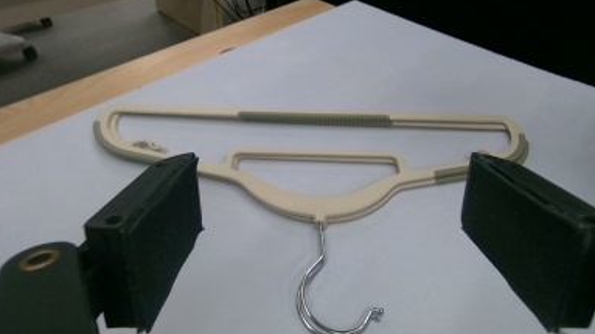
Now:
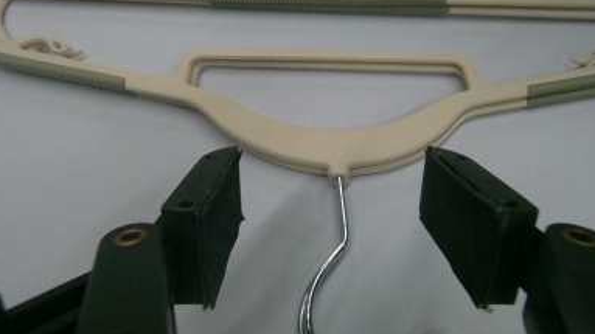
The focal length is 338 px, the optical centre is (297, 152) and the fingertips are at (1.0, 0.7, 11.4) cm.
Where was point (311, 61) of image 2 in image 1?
[305, 155]
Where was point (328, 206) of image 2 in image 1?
[313, 240]
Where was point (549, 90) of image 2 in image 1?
[447, 173]
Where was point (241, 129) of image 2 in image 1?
[264, 195]
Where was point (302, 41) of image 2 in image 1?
[300, 142]
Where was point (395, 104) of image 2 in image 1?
[355, 181]
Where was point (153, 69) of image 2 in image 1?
[209, 159]
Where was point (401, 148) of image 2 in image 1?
[357, 206]
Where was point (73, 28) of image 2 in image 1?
[160, 134]
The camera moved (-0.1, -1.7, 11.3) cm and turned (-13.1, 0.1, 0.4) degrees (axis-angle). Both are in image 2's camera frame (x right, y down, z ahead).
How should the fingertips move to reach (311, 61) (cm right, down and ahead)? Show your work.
Match in image 1: (305, 155)
Lens distortion: small
Corrected for the turn = (305, 155) rotated by (13.1, -0.1, -0.4) degrees = (304, 76)
Parallax in y = 76 - 61 = 15 px
Pixels from centre = 76 - 152 = -76 px
Depth = (focal length · move down - pixels from centre · move ahead) / parallax = (338 · (-1.7) - (-76) · 11.3) / 15 = (-574.6 - (-858.8)) / 15 = 284.2 / 15 = 18.9 cm
Right of the camera = (x - centre x) · depth / focal length = (311 - 297) · 18.9 / 338 = 0.8 cm
Down from the camera = (y - centre y) · depth / focal length = (61 - 152) · 18.9 / 338 = -5.1 cm
From the fingertips = (right, down, depth) - fingertips = (0.8, -5.1, 18.9) - (1.0, 0.7, 11.4) = (-0.2, -5.8, 7.5) cm
If I closed now, would that point be between the fingertips? no
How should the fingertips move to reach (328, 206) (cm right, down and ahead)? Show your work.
Match in image 1: (313, 240)
Lens distortion: small
Corrected for the turn = (313, 240) rotated by (13.1, -0.1, -0.4) degrees = (312, 161)
Parallax in y = 161 - 206 = -45 px
Pixels from centre = 161 - 152 = 9 px
Depth = (focal length · move down - pixels from centre · move ahead) / parallax = (338 · (-1.7) - 9 · 11.3) / (-45) = (-574.6 - 101.7) / (-45) = -676.3 / (-45) = 15.0 cm
Right of the camera = (x - centre x) · depth / focal length = (328 - 297) · 15.0 / 338 = 1.4 cm
Down from the camera = (y - centre y) · depth / focal length = (206 - 152) · 15.0 / 338 = 2.4 cm
From the fingertips = (right, down, depth) - fingertips = (1.4, 2.4, 15.0) - (1.0, 0.7, 11.4) = (0.4, 1.7, 3.6) cm
If I closed now, would that point be between the fingertips? no
